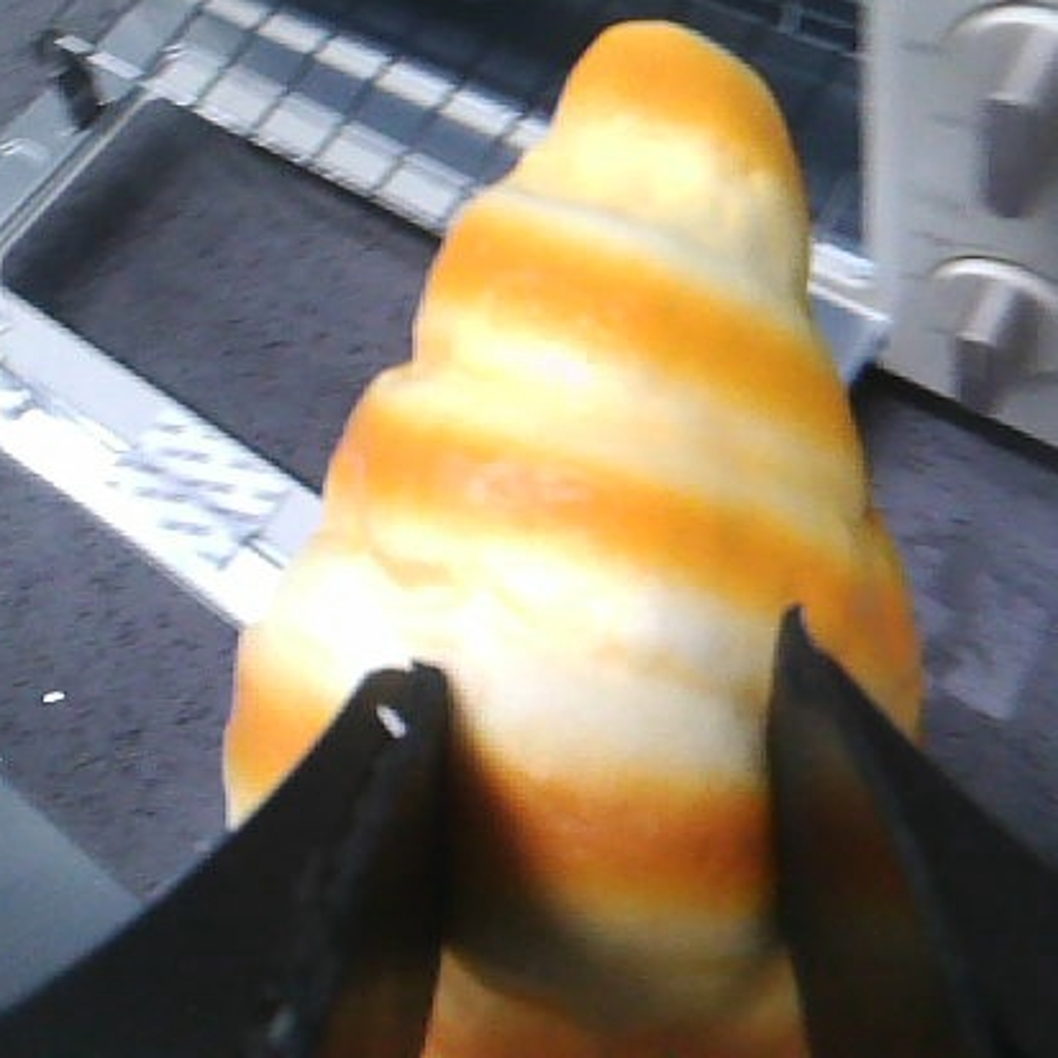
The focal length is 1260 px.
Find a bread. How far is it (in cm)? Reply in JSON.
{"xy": [600, 546], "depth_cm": 11.8}
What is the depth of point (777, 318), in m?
0.14
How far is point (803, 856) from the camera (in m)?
0.10
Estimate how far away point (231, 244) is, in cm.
43.6
